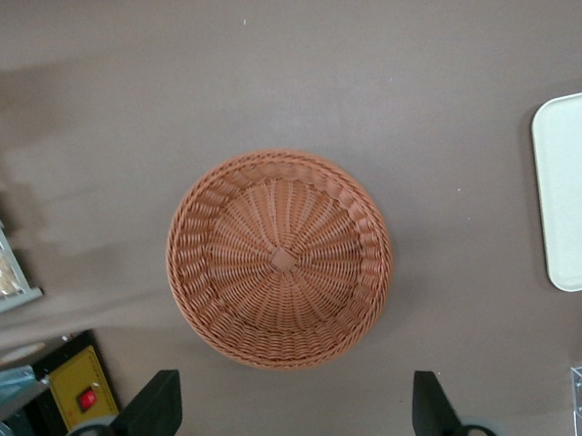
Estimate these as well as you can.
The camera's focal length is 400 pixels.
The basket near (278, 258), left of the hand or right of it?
left
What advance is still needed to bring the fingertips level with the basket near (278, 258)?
390 mm
